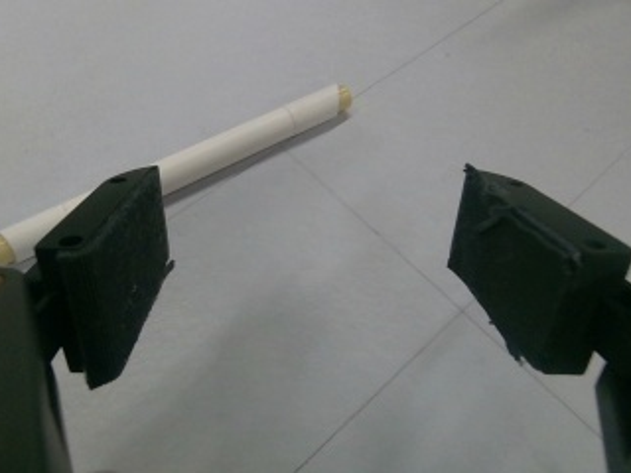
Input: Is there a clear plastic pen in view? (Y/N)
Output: N
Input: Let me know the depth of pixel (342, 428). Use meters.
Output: 0.123 meters
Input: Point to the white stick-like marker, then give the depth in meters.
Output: (190, 164), 0.158 meters
